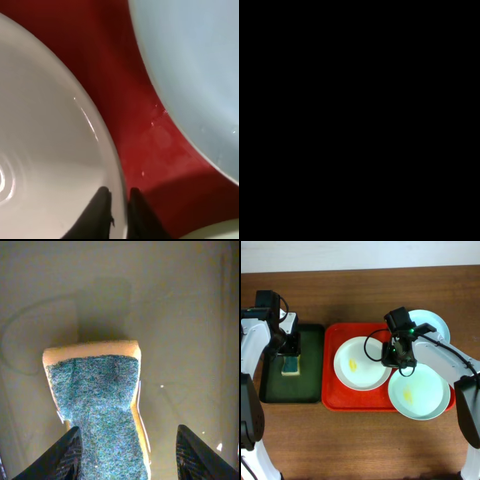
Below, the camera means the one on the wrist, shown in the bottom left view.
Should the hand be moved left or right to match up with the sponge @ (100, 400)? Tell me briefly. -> The answer is left.
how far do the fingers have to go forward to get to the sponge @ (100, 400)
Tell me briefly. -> 2.5 cm ahead.
